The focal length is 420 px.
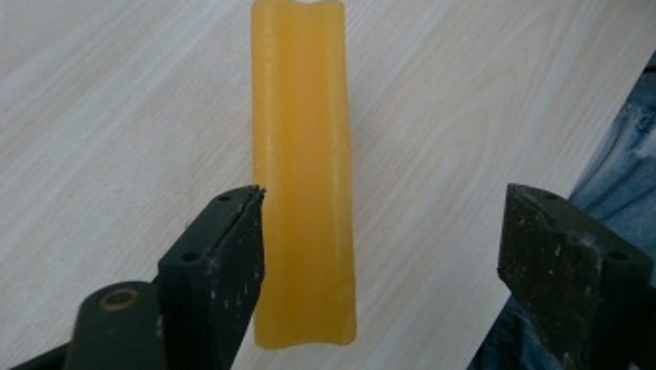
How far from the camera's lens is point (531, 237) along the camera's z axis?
87 millimetres

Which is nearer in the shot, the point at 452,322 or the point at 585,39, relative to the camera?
the point at 452,322

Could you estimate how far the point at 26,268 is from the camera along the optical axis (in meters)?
0.17

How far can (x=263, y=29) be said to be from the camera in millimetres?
128

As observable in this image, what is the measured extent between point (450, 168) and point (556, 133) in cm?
6.6

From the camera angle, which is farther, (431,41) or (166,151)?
(431,41)

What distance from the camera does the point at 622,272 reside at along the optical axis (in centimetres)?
6.5

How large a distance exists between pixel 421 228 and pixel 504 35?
0.388 ft

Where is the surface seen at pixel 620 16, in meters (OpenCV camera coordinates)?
(0.175, -0.101, 0.239)

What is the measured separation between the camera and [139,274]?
17.8 cm

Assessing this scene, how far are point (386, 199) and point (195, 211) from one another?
0.285ft

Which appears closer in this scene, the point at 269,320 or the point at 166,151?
the point at 269,320

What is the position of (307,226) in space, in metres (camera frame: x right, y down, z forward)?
(-0.006, 0.012, 0.123)

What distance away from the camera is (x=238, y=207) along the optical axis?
9.0 cm

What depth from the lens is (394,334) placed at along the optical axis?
0.621 feet

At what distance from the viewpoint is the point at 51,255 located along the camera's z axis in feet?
0.57

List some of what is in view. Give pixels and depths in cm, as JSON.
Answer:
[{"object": "yellow block", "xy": [301, 174], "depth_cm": 12.5}]

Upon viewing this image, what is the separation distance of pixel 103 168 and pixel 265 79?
9.8 cm
